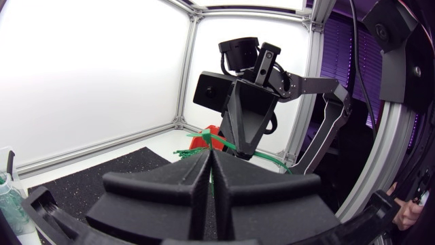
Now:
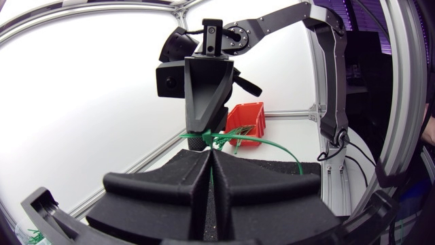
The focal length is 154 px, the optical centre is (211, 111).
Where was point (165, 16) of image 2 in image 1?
[182, 15]
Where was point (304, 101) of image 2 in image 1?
[276, 145]
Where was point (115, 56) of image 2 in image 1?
[119, 32]
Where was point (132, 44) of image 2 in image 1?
[140, 28]
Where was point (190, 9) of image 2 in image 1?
[206, 18]
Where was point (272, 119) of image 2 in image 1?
hidden
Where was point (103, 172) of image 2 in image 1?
[65, 139]
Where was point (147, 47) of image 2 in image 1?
[152, 36]
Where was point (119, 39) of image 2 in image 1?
[131, 17]
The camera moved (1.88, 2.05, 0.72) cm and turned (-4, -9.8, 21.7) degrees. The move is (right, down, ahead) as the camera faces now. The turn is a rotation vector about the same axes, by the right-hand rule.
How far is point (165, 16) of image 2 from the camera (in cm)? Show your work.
Same point in image 1: (182, 15)
Lens distortion: too large to triangulate
Estimated depth ≈ 78.6 cm
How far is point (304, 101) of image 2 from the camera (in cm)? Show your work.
Same point in image 1: (276, 145)
Lens distortion: too large to triangulate
Estimated depth ≈ 69.5 cm
